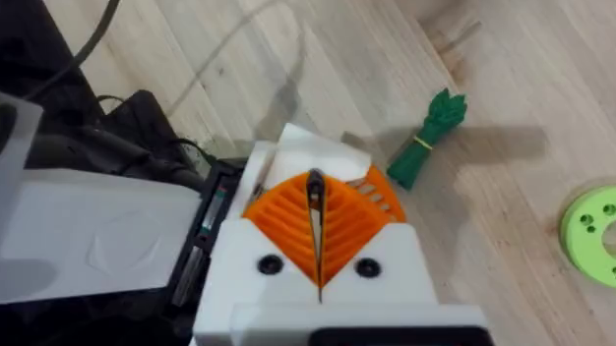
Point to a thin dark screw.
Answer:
(314, 194)

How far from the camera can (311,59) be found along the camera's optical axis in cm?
37.5

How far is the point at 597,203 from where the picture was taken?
30.5cm

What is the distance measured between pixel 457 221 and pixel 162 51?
373 mm

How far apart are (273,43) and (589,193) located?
33.2 centimetres

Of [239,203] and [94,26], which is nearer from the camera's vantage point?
[239,203]

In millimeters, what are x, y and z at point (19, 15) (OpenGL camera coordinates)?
(-389, 213, -485)

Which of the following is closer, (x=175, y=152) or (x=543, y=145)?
(x=543, y=145)

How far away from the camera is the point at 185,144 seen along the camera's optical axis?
419 mm

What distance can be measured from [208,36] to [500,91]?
1.013 ft

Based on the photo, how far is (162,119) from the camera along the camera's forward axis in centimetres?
42.0

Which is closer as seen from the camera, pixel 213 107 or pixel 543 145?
pixel 543 145

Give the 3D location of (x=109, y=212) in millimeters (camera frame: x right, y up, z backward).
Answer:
(-87, -18, -159)

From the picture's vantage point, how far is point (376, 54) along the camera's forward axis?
0.36 metres

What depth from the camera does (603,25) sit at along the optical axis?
1.016 ft

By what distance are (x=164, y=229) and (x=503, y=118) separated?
1.010ft

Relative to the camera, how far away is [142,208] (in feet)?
0.56

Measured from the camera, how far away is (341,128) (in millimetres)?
373
